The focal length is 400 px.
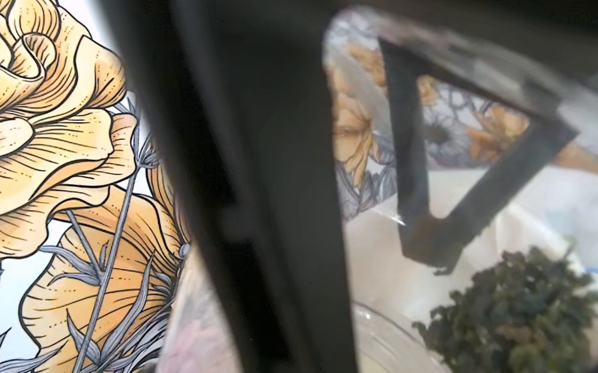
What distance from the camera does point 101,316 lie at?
389mm

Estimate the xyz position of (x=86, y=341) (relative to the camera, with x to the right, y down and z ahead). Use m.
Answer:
(-0.176, 0.122, 0.379)

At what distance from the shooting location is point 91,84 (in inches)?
16.18

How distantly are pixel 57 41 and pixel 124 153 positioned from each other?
0.357 feet

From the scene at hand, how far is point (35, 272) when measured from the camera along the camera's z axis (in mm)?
364

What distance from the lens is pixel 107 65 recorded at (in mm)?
424

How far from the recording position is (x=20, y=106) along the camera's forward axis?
373 millimetres

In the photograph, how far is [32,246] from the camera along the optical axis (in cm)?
36.5

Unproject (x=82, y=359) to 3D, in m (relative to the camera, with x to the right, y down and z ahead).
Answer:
(-0.176, 0.135, 0.375)

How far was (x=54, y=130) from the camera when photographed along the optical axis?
0.39 m

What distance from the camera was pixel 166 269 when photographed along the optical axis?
0.43 meters

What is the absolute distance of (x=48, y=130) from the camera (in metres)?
0.38

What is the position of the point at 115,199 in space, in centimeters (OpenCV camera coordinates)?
(-16.8, 1.0, 41.1)
